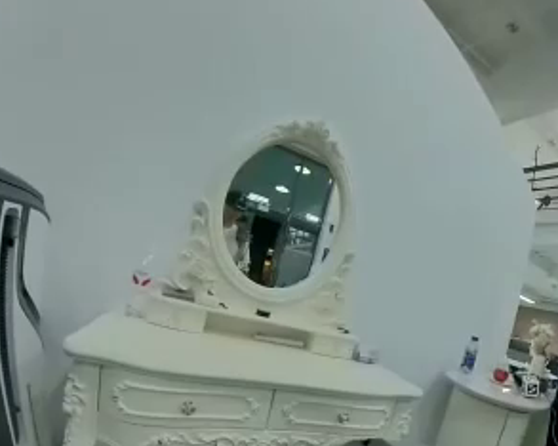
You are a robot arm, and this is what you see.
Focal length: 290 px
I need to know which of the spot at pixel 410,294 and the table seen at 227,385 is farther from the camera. spot at pixel 410,294
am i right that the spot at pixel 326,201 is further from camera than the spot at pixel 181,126 yes
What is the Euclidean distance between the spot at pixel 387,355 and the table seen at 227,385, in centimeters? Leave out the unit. 82.0
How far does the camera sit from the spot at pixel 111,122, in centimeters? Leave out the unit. 94.4
